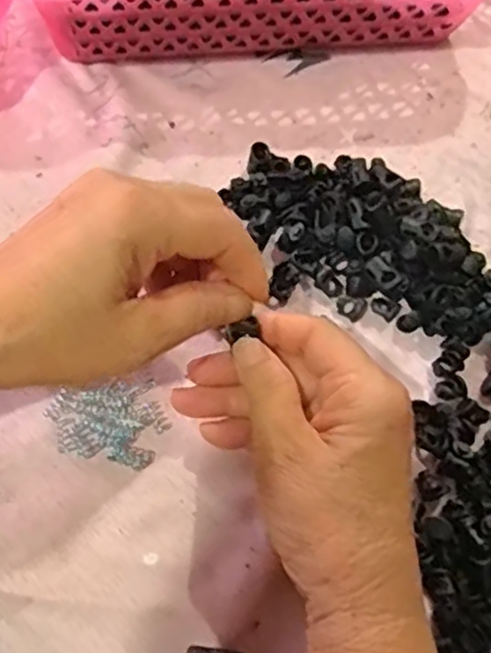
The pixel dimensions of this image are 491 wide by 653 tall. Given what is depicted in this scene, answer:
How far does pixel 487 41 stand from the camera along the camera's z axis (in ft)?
1.464

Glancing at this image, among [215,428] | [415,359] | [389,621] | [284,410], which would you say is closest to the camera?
[389,621]

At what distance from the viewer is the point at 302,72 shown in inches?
16.59

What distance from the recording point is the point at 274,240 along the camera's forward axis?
36.4cm

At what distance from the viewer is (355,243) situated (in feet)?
1.159

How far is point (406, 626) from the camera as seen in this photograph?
0.759 ft

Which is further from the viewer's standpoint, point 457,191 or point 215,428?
point 457,191

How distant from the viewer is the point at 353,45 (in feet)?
1.399

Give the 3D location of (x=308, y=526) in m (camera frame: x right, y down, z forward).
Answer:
(0.022, 0.074, 0.240)

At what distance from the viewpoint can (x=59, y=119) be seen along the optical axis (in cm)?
38.0

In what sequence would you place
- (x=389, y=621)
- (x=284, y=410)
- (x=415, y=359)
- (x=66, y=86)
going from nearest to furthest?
1. (x=389, y=621)
2. (x=284, y=410)
3. (x=415, y=359)
4. (x=66, y=86)

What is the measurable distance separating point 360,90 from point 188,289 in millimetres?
226

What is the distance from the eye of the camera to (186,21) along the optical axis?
14.77 inches

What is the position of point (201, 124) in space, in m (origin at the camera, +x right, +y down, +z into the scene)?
(-0.028, -0.121, 0.391)

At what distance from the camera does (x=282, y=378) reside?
27.8cm

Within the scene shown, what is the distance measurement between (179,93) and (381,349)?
19.6cm

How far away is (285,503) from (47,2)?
28.1 cm

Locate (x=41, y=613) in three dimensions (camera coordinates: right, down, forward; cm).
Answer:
(-9.0, 12.6, 27.2)

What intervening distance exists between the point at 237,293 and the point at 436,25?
0.824 feet

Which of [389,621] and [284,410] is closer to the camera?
[389,621]

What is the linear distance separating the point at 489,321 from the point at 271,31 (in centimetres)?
21.1

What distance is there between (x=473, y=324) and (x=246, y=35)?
0.215m

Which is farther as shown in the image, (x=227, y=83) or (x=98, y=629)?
(x=227, y=83)
